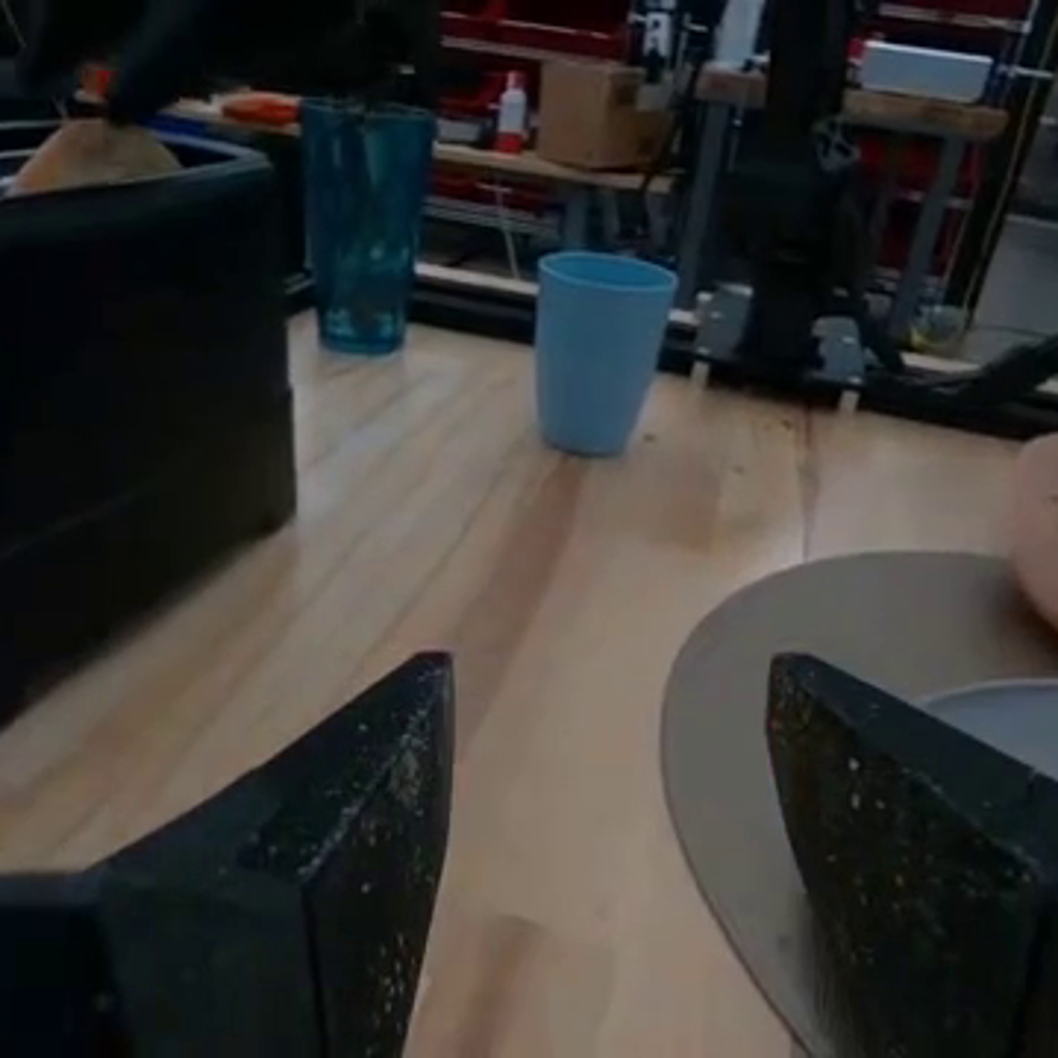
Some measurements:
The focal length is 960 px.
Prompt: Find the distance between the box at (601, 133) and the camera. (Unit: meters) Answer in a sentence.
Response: The box at (601, 133) has a depth from the camera of 2.324 m.

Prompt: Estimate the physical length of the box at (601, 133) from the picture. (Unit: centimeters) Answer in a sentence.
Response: Measured along its longest side, the box at (601, 133) is about 33.1 cm.

